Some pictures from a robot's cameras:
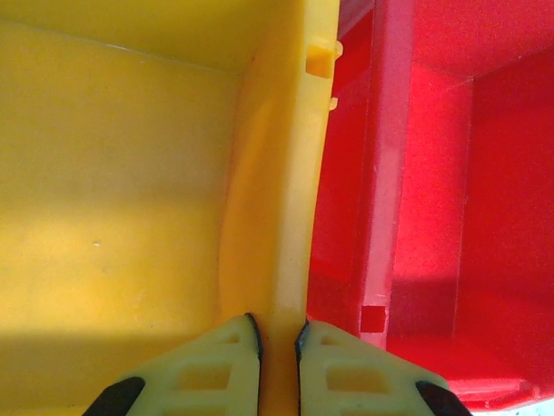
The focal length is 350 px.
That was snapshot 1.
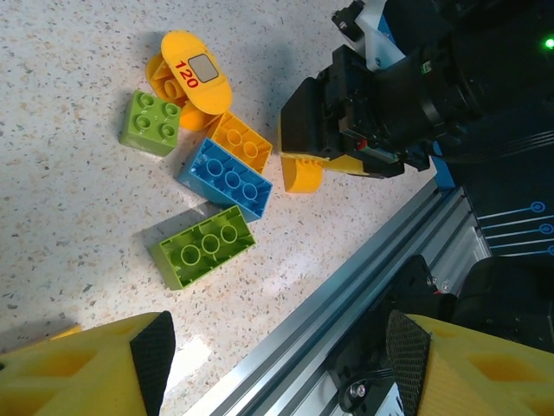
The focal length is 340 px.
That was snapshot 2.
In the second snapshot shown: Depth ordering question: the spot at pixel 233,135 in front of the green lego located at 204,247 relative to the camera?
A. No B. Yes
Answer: A
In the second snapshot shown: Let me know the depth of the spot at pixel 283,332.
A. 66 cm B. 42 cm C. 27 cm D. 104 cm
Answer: C
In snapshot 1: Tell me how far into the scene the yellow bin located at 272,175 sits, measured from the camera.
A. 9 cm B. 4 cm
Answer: A
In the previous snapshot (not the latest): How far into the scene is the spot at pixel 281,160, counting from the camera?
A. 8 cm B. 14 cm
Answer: A
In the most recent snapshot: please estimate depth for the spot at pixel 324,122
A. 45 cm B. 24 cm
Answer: B
